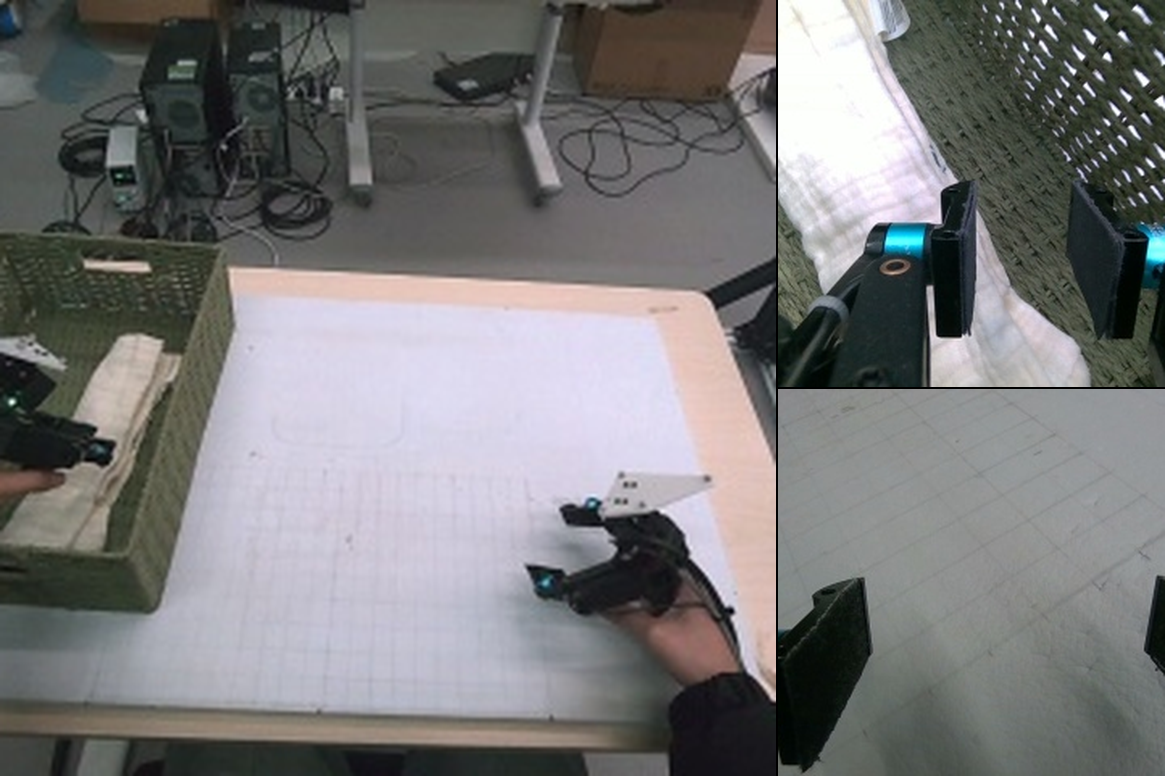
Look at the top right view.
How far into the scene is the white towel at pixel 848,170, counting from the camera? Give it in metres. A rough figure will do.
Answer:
0.16 metres
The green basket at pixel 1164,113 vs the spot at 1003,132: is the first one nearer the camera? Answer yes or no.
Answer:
yes
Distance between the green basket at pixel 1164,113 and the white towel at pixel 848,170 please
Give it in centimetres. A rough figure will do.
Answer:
13 centimetres
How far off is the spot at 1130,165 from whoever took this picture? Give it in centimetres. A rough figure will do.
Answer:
15 centimetres
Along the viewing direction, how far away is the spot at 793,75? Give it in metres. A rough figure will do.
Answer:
0.17 metres
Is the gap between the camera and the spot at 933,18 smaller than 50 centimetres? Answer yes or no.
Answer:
yes
